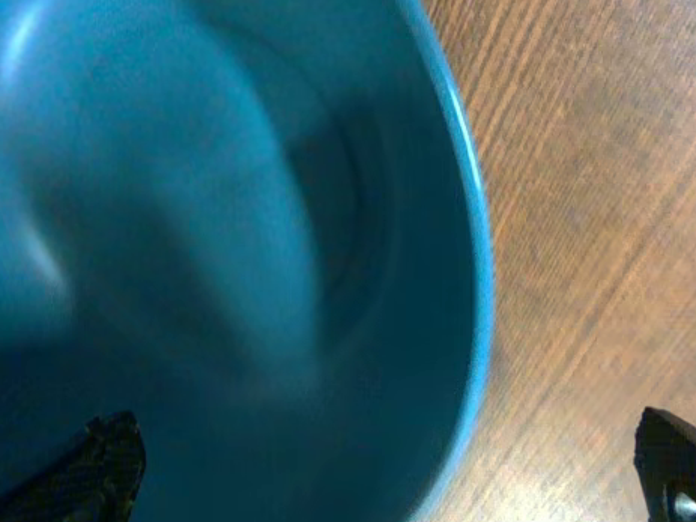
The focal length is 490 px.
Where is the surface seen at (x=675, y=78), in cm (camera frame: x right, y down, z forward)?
(7.2, -4.0, 10.2)

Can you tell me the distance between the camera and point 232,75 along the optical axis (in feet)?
0.43

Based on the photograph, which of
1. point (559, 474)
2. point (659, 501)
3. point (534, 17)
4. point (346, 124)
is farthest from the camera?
point (559, 474)

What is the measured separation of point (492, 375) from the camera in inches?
5.62

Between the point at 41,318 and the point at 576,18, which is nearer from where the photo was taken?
the point at 576,18

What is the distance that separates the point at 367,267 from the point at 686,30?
0.09m

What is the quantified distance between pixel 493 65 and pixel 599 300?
0.07 meters

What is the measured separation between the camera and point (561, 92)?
0.11 metres

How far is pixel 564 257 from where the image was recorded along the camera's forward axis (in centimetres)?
12.3

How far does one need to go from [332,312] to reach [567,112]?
0.08 m

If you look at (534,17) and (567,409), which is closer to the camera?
(534,17)

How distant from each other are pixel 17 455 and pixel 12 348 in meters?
0.03

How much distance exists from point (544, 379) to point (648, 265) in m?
0.04

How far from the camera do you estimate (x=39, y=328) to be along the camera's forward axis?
153 mm

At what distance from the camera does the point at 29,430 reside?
0.473 ft

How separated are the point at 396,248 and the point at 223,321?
6.5cm

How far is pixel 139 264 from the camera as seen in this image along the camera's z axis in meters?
0.16

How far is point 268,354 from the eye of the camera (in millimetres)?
158

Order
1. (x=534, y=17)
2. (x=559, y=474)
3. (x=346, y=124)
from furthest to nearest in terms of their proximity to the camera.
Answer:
(x=559, y=474), (x=346, y=124), (x=534, y=17)

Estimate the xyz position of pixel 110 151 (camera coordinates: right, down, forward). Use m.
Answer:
(-0.071, -0.033, 0.149)

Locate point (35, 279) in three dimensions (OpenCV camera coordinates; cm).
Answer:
(-9.5, 0.5, 15.3)

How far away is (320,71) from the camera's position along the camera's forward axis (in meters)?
0.12

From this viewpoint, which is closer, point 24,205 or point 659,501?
point 659,501
